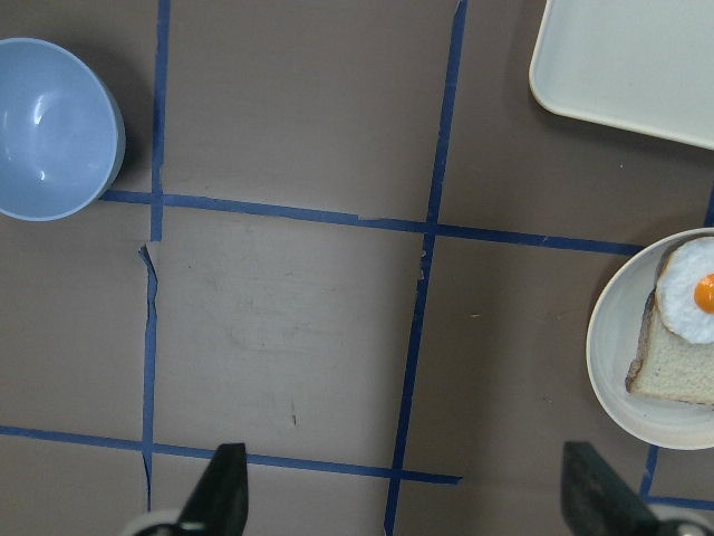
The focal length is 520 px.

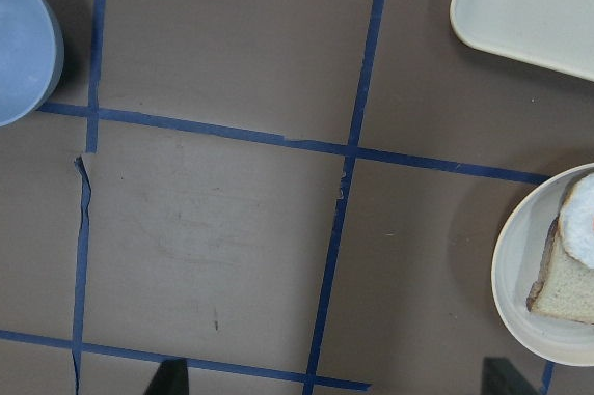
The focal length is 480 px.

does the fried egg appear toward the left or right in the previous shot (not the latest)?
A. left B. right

B

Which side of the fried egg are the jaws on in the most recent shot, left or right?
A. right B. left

B

